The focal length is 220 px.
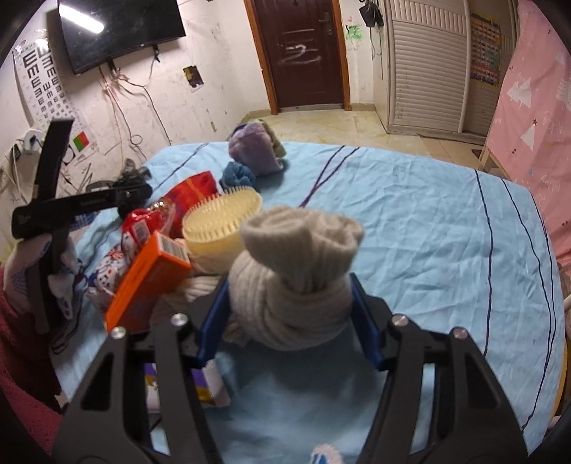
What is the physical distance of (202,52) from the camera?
1.350m

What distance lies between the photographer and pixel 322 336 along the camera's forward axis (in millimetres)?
91

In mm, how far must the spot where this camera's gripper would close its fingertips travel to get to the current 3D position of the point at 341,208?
80

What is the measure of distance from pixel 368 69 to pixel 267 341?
2501mm

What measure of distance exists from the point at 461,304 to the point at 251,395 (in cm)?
14.1

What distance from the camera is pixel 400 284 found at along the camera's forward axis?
4.91 inches

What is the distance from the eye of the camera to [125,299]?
0.102 meters

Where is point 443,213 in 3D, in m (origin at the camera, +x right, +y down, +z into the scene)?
(0.129, -0.009, 0.151)

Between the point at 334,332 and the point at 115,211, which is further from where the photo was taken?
the point at 115,211

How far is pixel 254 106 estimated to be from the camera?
231.8 centimetres

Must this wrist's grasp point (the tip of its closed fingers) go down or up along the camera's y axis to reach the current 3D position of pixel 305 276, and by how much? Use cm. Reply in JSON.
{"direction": "up", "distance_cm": 1.7}

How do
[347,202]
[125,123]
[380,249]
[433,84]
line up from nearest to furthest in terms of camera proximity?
[380,249] → [347,202] → [125,123] → [433,84]

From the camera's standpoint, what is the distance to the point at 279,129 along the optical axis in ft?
6.693

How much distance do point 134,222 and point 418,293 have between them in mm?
204

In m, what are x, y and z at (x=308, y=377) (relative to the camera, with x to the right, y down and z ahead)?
(0.011, 0.083, 0.098)

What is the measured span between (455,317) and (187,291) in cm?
16.6

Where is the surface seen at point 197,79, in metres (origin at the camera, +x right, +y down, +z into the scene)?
(-0.748, -1.186, 1.388)

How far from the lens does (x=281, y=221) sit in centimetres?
8.0

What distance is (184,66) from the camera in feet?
3.926

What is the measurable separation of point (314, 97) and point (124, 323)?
2576 millimetres

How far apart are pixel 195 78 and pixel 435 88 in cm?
196.9

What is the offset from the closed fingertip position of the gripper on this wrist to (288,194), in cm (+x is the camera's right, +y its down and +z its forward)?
(-0.1, -6.4, 6.9)

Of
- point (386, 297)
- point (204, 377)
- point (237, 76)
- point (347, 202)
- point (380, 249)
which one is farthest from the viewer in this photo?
point (237, 76)

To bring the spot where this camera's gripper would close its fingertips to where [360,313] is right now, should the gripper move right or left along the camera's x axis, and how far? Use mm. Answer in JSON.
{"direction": "right", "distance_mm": 31}

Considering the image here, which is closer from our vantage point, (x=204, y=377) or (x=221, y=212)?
(x=204, y=377)

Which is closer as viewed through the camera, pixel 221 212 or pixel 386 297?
pixel 386 297

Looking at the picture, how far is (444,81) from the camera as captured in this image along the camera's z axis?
1168 mm
